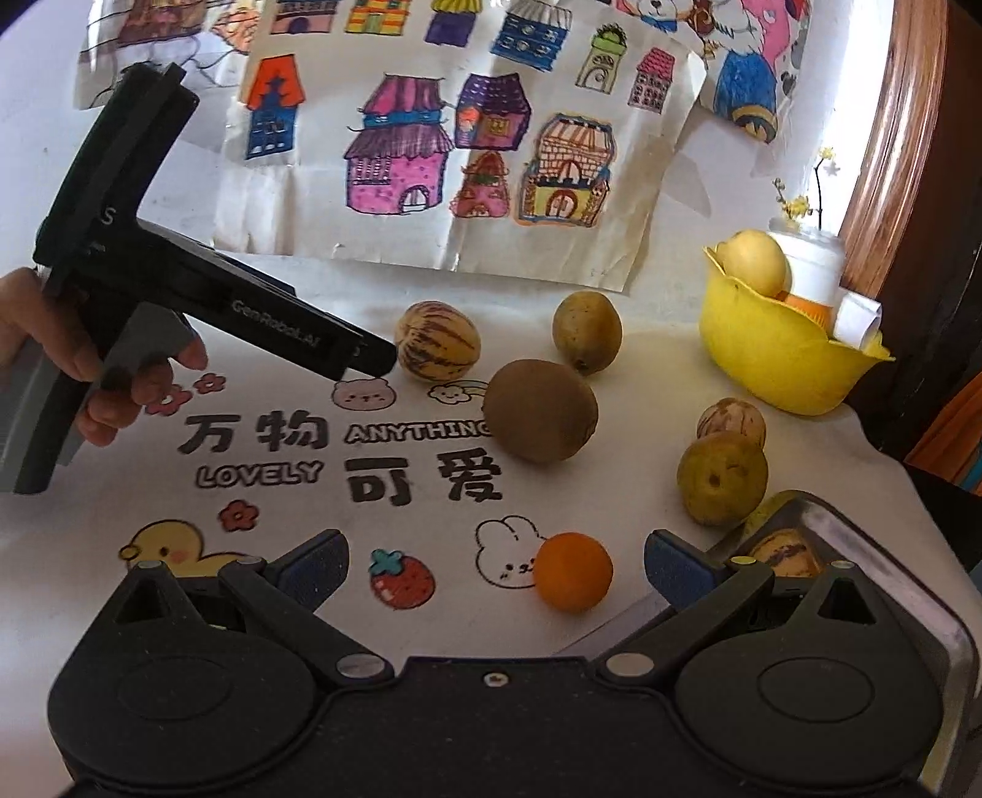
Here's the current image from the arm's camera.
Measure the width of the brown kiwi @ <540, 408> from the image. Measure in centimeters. 6.0 centimeters
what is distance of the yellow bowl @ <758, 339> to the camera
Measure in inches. 12.7 inches
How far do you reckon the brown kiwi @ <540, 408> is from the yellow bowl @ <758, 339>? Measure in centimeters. 22.1 centimeters
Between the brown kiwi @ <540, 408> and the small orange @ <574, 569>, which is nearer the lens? the small orange
